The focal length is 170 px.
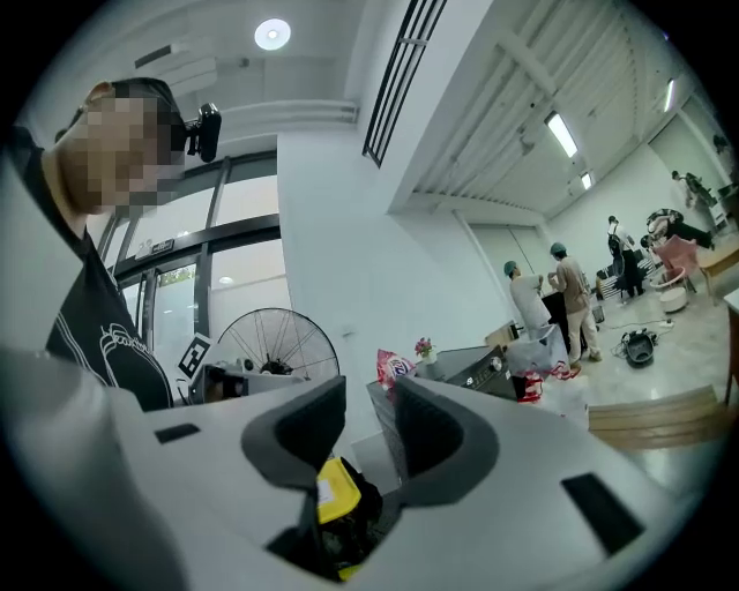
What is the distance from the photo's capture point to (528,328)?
1642 mm

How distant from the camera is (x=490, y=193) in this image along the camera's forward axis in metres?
2.369

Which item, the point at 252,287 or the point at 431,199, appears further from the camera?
the point at 431,199

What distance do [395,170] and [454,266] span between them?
4.000ft

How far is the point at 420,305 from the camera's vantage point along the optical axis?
156.8 centimetres

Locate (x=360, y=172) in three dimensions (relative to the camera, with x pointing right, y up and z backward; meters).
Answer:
(-0.094, 1.609, -2.087)

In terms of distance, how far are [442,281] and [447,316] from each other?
38.6cm

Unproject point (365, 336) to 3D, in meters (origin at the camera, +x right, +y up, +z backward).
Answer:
(-0.019, -0.354, -1.347)

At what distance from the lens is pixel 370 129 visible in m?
1.895

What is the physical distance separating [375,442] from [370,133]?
3376 millimetres

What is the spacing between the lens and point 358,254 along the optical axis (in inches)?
63.03

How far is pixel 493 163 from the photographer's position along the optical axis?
173.5 cm

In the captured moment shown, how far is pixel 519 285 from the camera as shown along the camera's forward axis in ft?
5.765

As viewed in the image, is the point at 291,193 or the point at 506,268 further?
the point at 506,268

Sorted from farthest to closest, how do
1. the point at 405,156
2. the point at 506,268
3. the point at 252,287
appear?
the point at 506,268
the point at 252,287
the point at 405,156

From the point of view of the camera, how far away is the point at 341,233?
64.55 inches

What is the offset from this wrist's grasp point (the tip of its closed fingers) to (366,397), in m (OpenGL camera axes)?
(-0.002, -0.732, -1.066)

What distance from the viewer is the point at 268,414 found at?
55 millimetres

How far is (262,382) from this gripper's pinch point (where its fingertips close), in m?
0.132

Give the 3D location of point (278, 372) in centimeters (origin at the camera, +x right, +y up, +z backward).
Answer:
(-50.6, -46.0, -87.9)

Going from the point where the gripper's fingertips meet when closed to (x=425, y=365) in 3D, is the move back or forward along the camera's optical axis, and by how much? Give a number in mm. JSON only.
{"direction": "forward", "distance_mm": 844}

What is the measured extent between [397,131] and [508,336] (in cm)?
248.3

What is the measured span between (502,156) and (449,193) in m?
0.924

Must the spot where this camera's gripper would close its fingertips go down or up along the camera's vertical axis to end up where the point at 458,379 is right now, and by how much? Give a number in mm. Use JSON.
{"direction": "down", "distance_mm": 289}

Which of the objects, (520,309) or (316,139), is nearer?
(520,309)

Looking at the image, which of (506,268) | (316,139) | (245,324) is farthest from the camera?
(316,139)

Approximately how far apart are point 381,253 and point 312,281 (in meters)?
0.711
